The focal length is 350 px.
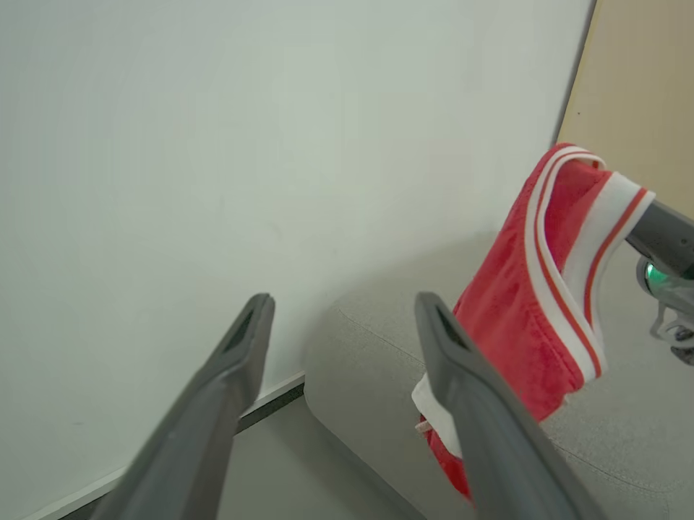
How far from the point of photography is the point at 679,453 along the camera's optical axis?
38.9 centimetres

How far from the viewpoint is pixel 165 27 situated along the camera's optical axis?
417 mm

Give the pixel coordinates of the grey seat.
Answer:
(371, 346)

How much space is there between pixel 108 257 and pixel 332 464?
1.854 ft

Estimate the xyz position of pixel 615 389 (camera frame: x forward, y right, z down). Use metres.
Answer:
(0.448, 0.347, 0.168)

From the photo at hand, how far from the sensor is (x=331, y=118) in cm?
64.7

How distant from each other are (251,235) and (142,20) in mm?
318

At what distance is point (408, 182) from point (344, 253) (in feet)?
0.814

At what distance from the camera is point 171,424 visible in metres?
0.064

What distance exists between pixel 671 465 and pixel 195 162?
2.278 ft

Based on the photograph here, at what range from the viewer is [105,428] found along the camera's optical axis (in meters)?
0.511

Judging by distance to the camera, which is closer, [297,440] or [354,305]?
[354,305]

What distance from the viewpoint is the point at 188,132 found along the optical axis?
47.5 cm

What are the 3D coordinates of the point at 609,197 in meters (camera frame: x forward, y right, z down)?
(0.183, 0.134, -0.032)

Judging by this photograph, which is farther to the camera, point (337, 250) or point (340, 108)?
point (337, 250)

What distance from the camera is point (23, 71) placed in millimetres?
336

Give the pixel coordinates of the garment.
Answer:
[516, 318]

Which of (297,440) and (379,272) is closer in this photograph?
(297,440)

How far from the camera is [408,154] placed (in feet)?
2.762
